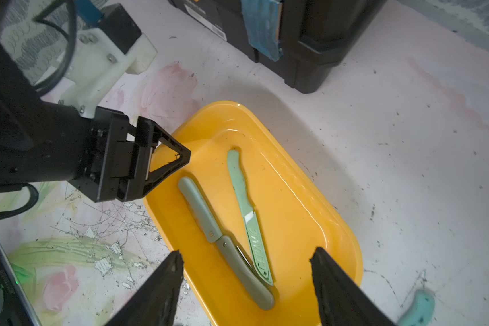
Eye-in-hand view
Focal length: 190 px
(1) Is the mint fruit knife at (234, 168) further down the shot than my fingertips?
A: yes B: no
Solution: B
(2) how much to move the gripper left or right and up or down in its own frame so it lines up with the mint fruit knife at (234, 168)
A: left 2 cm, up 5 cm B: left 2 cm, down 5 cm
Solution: B
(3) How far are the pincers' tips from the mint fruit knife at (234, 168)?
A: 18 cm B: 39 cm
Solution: A
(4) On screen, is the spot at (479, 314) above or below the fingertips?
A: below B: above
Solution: A
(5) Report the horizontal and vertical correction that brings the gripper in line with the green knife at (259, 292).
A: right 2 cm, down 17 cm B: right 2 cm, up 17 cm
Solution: A
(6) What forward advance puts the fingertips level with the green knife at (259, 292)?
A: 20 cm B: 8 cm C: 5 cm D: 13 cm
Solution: B
